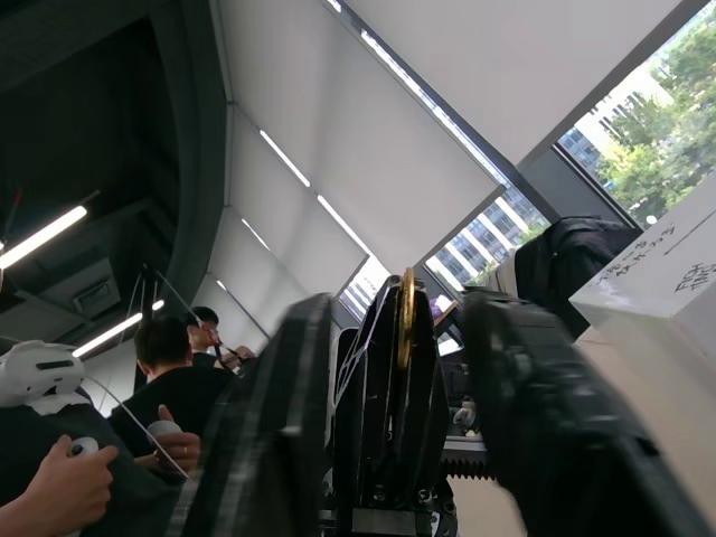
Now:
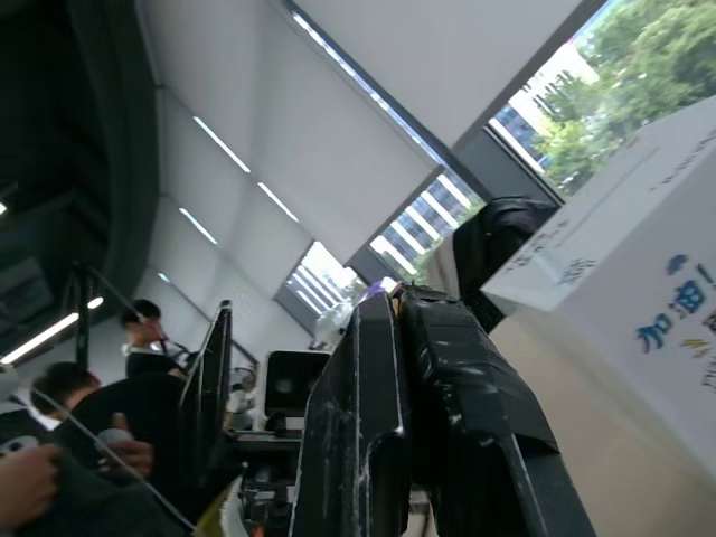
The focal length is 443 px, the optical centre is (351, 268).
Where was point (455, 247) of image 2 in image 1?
[517, 266]
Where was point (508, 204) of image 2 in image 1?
[577, 223]
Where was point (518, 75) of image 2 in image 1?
[593, 91]
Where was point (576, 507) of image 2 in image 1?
on the gripper
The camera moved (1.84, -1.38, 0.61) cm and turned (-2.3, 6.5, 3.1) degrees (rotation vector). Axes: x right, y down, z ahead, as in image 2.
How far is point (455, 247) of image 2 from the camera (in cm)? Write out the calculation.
Match in image 1: (517, 266)
Lens distortion: small
With the camera's turn undone = (517, 266) rotated by (2.3, -6.5, -3.1) degrees = (461, 241)
Disparity in x = 461 − 455 = 6 px, too small to triangulate
Estimated depth ≈ 99.7 cm
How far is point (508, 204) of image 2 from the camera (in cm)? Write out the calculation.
Match in image 1: (577, 223)
Lens distortion: small
With the camera's turn undone = (577, 223) rotated by (2.3, -6.5, -3.1) degrees = (515, 197)
Disparity in x = 515 − 508 = 7 px, too small to triangulate
Estimated depth ≈ 89.7 cm
